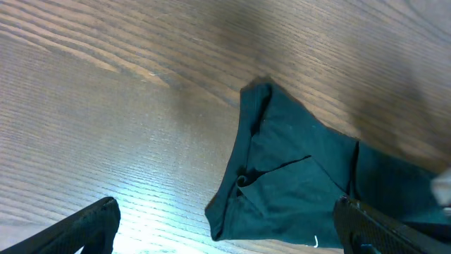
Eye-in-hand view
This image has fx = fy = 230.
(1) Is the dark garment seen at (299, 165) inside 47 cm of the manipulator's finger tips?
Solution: Yes
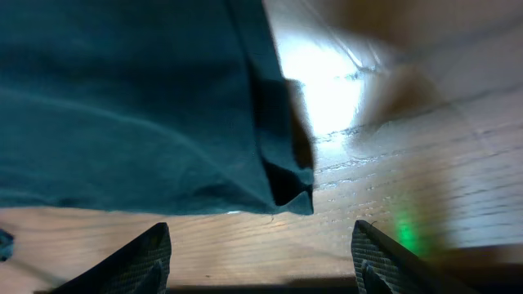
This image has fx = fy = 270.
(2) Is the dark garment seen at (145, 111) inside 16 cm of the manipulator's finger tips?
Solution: Yes
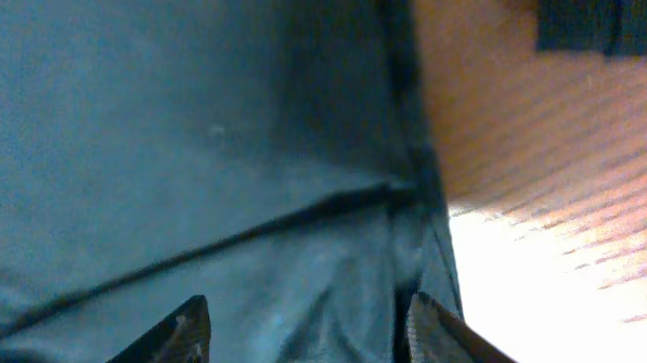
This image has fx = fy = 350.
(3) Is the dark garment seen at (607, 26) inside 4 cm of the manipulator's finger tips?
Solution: No
